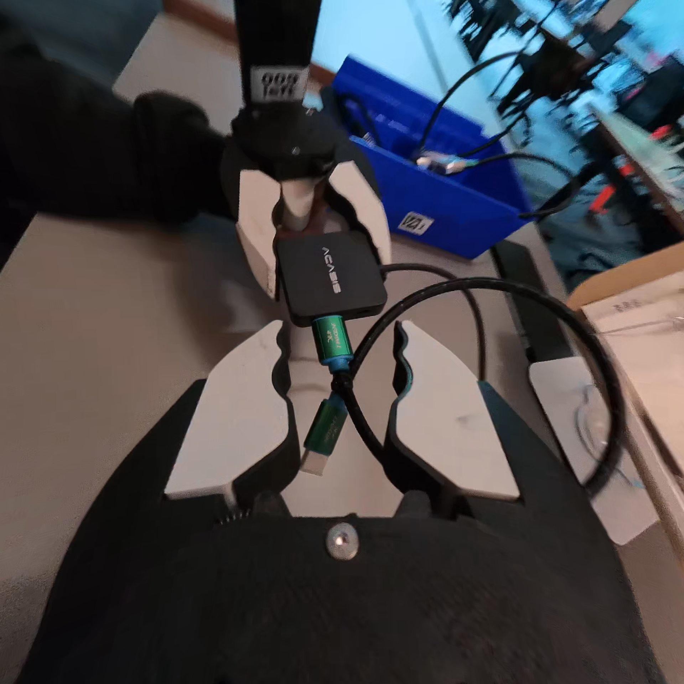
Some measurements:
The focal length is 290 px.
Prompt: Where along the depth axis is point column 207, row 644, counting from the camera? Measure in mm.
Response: 39 mm

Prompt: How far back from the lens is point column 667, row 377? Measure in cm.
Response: 27.1 cm

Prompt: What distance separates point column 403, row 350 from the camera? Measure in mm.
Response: 105 mm

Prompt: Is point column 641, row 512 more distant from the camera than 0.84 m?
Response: nope

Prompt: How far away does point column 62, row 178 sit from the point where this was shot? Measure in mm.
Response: 242 mm

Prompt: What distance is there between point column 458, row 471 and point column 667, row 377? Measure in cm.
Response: 34.8 cm

